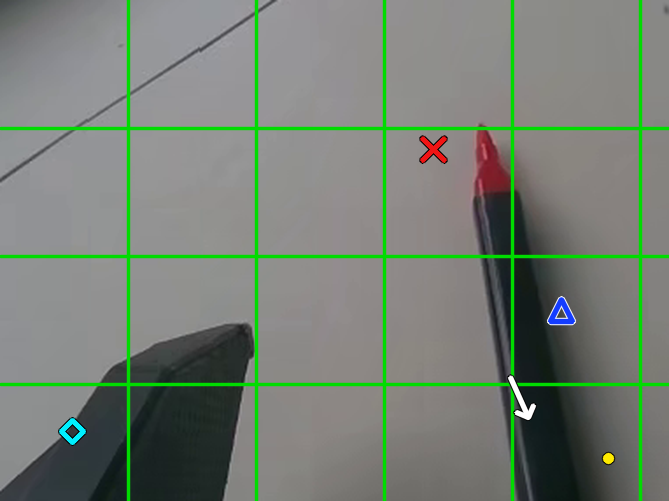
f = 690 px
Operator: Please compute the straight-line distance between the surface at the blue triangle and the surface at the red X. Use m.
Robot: 0.051 m.
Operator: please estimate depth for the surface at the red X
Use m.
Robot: 0.155 m.
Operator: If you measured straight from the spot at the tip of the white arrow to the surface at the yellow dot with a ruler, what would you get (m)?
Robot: 0.014 m.
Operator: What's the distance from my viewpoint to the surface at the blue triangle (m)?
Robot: 0.122 m.
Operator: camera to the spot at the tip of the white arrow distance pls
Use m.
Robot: 0.107 m.
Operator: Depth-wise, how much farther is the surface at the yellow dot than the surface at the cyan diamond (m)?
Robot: 0.035 m.
